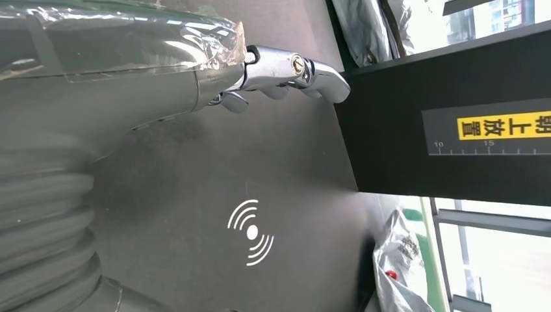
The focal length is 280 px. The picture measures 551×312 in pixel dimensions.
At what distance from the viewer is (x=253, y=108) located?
198 mm

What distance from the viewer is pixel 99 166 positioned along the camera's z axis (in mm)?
124
